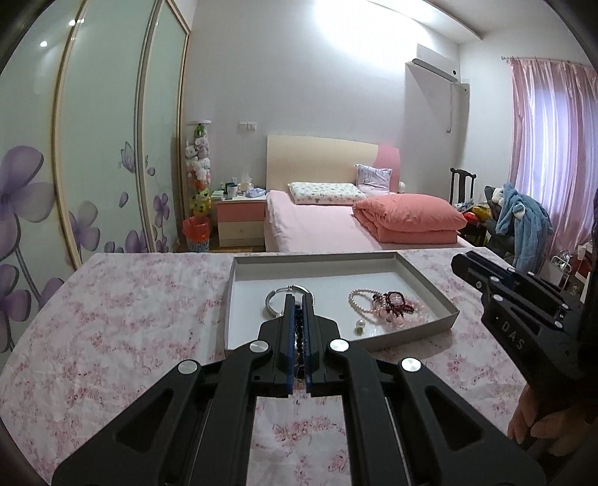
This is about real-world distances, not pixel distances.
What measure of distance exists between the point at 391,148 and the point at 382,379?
8.927 feet

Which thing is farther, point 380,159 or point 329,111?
point 380,159

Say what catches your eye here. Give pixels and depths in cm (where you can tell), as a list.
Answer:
- pink flowered cloth [123,322]: 25.7 cm
- grey tray [426,286]: 36.1 cm
- nightstand [241,221]: 205.5 cm
- dark bead bracelet [298,329]
- pink bed [318,224]: 154.1 cm
- silver bangle [275,297]

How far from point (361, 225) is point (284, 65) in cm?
177.8

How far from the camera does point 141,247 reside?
1.309 meters

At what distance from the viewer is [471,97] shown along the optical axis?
6.713 feet

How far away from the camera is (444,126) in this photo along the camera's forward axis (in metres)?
2.373

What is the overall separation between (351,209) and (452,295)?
1604 millimetres

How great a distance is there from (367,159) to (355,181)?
0.288m

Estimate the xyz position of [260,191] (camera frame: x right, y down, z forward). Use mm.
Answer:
(-357, -488, 2140)

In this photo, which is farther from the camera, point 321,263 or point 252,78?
point 252,78

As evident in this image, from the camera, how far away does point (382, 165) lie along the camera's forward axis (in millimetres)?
2355

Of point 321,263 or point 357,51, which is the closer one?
point 321,263

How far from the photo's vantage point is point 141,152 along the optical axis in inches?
45.88

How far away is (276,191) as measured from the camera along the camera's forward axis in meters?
2.216

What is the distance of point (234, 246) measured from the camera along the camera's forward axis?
2.125 metres

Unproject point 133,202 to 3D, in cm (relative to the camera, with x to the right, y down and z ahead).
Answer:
(-106.4, -26.2, 120.3)

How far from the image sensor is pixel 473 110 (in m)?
2.079
